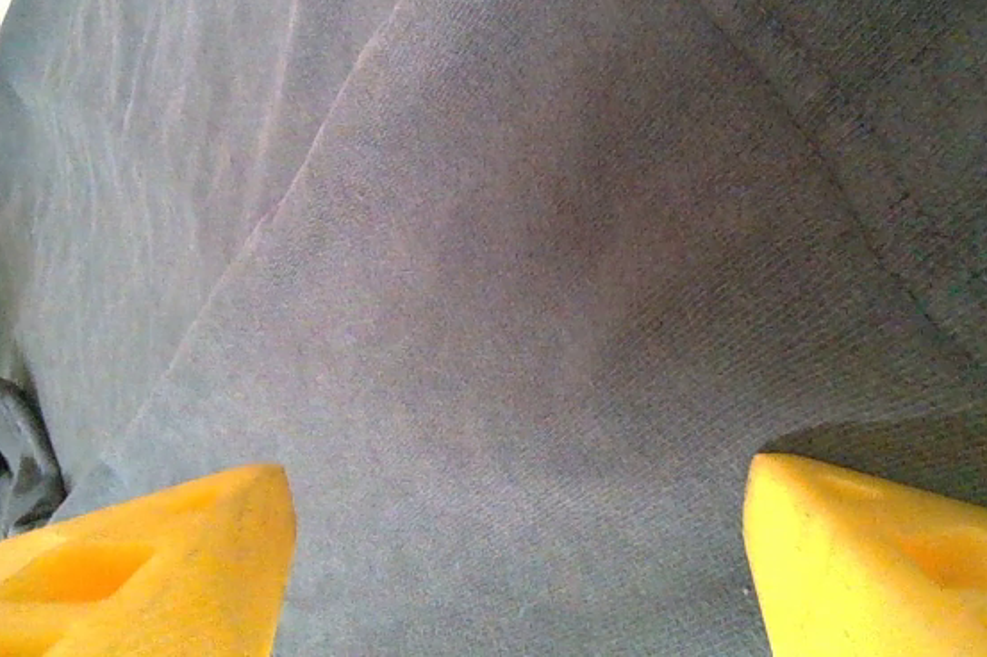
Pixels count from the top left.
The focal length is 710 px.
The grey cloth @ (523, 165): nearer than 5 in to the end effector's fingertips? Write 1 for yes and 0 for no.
1

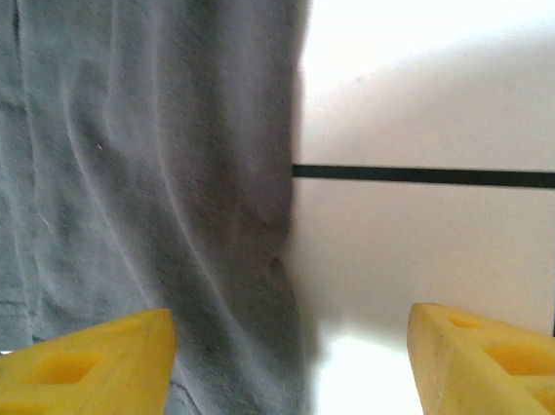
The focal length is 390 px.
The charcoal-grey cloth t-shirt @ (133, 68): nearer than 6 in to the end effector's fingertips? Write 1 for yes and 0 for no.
1

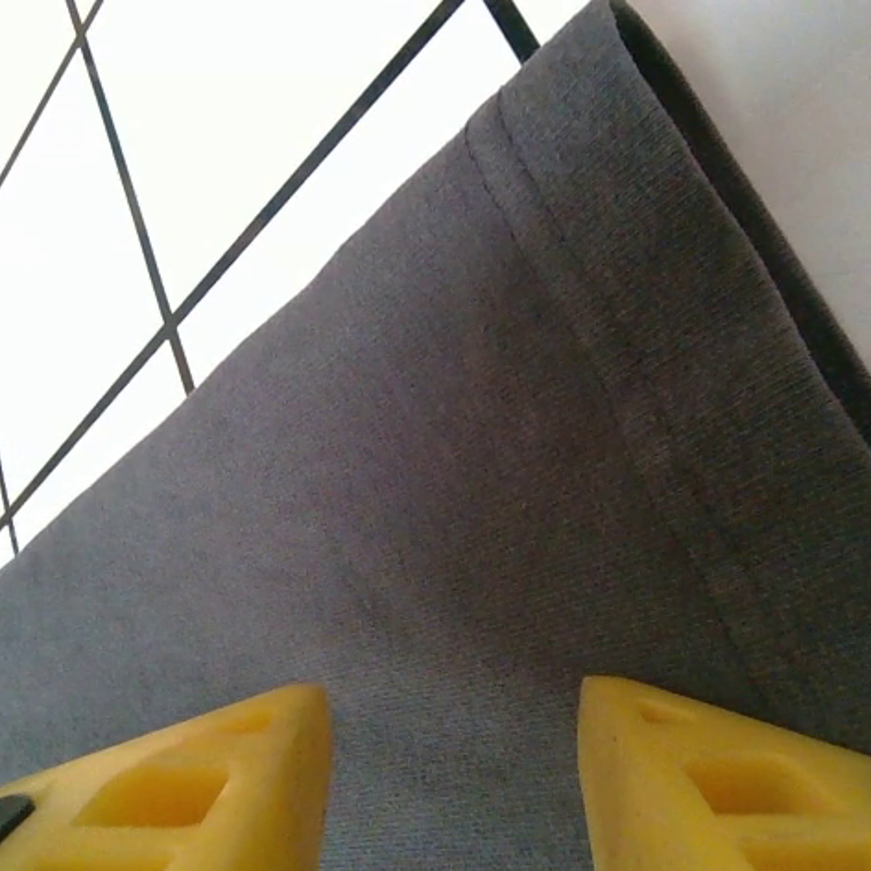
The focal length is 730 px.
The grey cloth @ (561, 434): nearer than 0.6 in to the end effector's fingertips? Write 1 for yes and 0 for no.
0

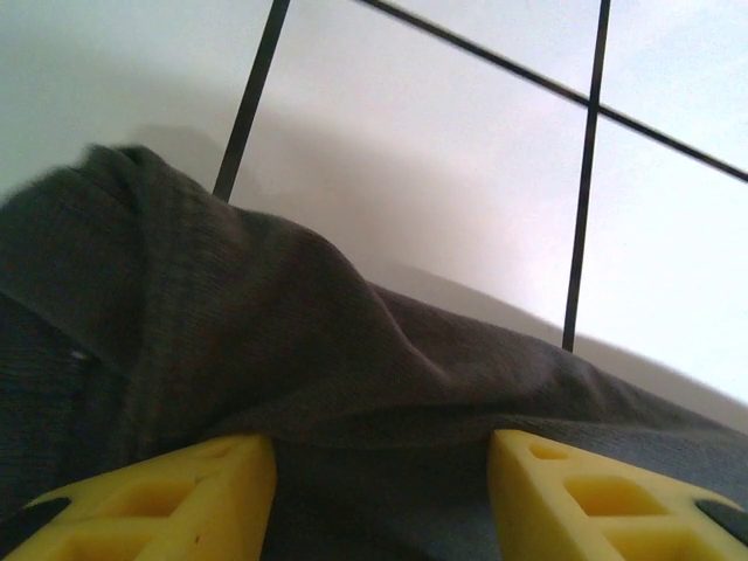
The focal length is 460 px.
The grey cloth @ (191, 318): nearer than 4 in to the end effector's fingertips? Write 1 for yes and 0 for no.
1

